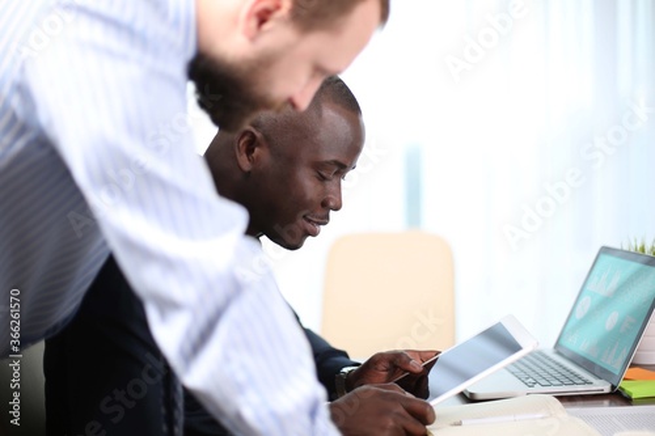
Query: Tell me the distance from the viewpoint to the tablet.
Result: 1.93 meters, roughly.
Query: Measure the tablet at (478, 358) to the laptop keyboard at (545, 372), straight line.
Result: Somewhere around 0.31 meters.
